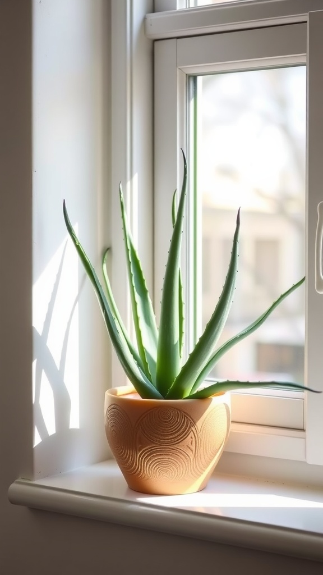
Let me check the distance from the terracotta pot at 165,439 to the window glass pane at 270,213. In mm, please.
351 millimeters or so.
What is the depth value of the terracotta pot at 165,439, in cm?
It's about 124.5 centimeters away.
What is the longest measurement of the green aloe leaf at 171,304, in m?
I'd guess 0.307 meters.
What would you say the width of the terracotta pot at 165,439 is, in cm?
The terracotta pot at 165,439: about 14.8 centimeters.
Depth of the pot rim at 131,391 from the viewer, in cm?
The depth is 136.6 centimeters.
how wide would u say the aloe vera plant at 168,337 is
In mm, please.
That'd be about 308 millimeters.
